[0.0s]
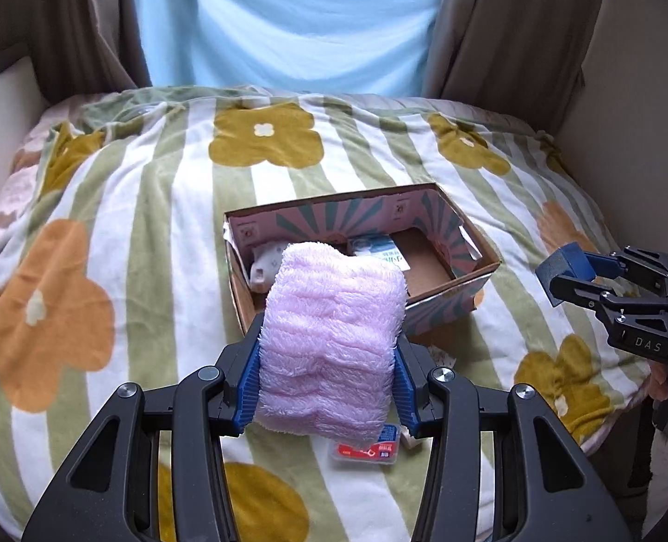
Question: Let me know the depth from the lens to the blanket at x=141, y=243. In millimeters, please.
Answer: 332

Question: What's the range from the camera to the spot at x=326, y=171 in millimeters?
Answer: 520

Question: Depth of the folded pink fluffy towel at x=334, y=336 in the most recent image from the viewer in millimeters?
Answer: 94

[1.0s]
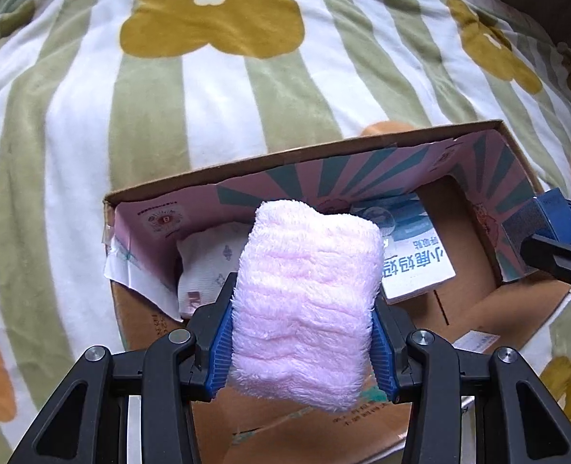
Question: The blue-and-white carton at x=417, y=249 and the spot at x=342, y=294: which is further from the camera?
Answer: blue-and-white carton at x=417, y=249

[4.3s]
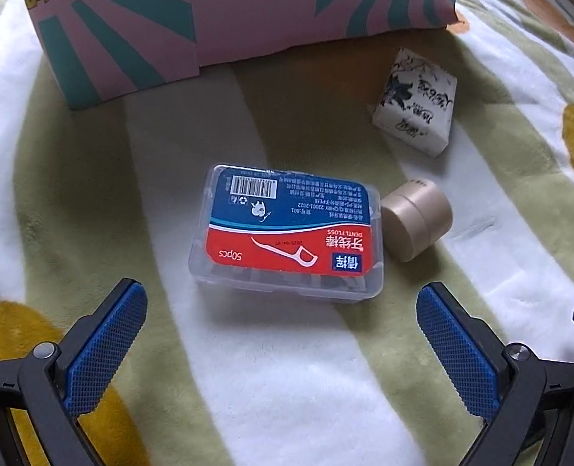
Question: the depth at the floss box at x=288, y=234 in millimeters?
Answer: 125

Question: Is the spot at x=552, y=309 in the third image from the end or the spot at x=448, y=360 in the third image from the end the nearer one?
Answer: spot at x=448, y=360 in the third image from the end

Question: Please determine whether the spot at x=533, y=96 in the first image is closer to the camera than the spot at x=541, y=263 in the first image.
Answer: No

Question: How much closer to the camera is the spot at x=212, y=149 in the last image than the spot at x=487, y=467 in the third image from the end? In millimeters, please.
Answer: 120

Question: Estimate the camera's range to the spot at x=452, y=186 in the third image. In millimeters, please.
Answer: 173

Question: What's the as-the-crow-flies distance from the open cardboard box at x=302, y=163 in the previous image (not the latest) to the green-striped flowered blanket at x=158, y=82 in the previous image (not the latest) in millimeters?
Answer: 188

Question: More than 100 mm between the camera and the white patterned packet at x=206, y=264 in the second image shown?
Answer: Yes

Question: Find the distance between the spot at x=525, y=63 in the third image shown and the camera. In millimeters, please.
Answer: 211

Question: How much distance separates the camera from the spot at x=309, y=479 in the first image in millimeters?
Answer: 262

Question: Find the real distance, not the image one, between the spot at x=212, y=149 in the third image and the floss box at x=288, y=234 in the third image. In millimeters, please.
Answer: 63

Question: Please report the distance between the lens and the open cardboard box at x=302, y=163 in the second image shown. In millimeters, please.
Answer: 167

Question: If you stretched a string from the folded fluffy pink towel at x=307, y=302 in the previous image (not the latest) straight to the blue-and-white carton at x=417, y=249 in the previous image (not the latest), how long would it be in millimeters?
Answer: 158

